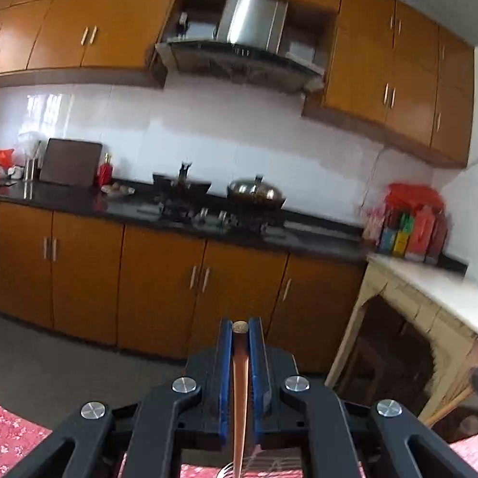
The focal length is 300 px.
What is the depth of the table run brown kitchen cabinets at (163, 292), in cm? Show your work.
Physical size ≈ 37.0 cm
Edge pixels: (118, 286), (197, 298)
Size in pixels = sqrt((197 - 118)^2 + (298 - 286)^2) = 80 px
Depth = focal length * physical size / size in pixels = 300 * 37.0 / 80 = 138.8 cm
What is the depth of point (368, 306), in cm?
130.7
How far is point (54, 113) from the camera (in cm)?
150.7
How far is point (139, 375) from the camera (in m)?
1.280
